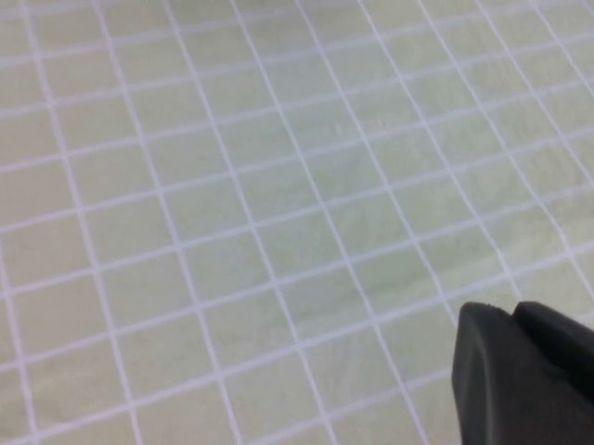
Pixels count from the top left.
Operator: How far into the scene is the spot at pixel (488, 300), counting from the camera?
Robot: 14 in, roughly.
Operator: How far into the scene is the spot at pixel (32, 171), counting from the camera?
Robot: 14 in, roughly.
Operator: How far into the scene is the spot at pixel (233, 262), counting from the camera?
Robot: 14 in, roughly.
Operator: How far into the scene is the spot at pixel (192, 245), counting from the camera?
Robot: 14 in, roughly.
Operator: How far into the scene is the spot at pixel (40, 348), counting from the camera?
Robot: 12 in, roughly.
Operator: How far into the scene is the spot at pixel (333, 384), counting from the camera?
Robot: 13 in, roughly.
